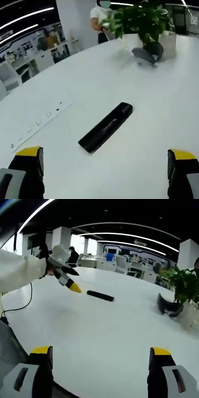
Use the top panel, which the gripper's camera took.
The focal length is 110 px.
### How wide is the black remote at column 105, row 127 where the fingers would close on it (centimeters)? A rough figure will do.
Roughly 4 cm.

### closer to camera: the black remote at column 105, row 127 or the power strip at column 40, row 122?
The black remote is the nearer one.

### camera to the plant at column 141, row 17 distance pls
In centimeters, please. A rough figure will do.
Approximately 42 cm.

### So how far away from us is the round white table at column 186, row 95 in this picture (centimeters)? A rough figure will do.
I'd estimate 28 cm.

